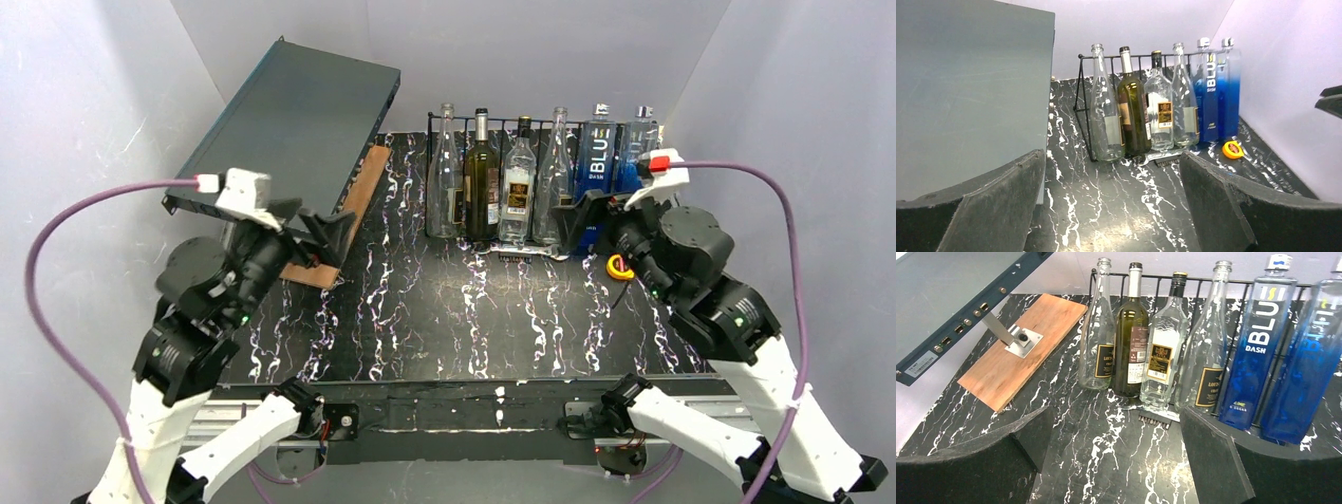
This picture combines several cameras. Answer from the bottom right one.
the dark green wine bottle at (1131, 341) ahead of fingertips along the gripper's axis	0.297 m
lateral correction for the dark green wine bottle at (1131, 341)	Right
